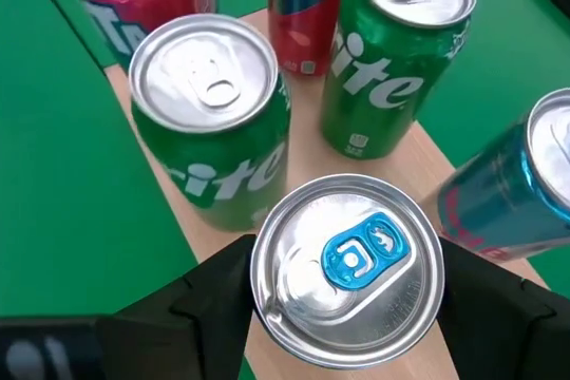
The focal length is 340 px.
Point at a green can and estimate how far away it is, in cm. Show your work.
Location: (208, 91)
Edges: (147, 145), (288, 98)
Size in pixels = sqrt((288 - 147)^2 + (145 - 98)^2) = 149 px
Actual size ≈ 5.8 cm
Distance = focal length * actual size / size in pixels = 340 * 5.8 / 149 = 13.2 cm
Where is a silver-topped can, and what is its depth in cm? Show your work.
Location: (346, 267)
Edges: (252, 290), (442, 252)
Size in pixels = sqrt((442 - 252)^2 + (290 - 252)^2) = 194 px
Actual size ≈ 5.1 cm
Distance = focal length * actual size / size in pixels = 340 * 5.1 / 194 = 8.9 cm
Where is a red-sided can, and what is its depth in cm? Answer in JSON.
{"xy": [302, 19], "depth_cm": 21.4}
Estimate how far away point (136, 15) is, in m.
0.16
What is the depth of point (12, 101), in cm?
30.1
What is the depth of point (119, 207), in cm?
27.4
